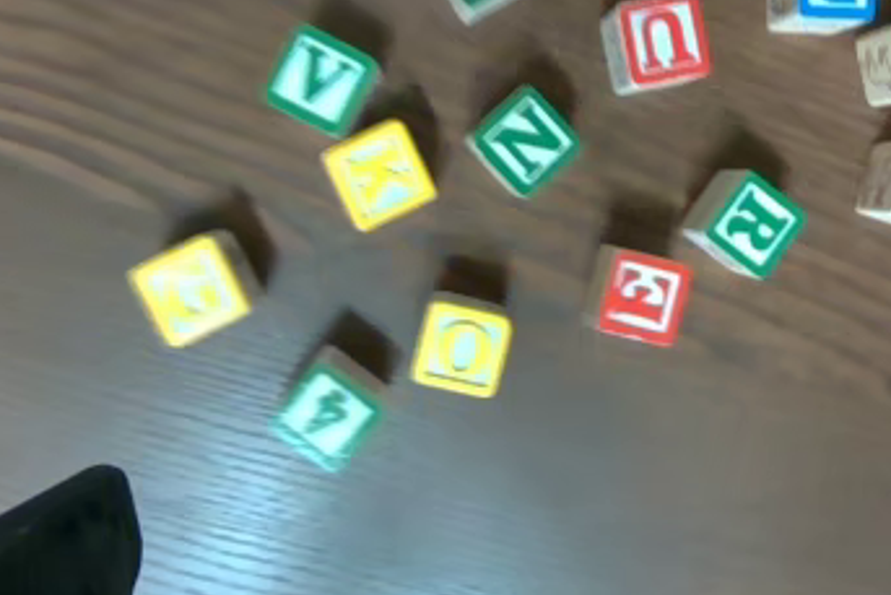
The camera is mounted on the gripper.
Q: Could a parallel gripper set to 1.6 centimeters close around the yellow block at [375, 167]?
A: nope
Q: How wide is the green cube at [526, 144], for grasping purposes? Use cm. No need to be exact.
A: Somewhere near 3 centimeters.
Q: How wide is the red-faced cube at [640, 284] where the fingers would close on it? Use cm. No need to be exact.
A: Approximately 3 centimeters.
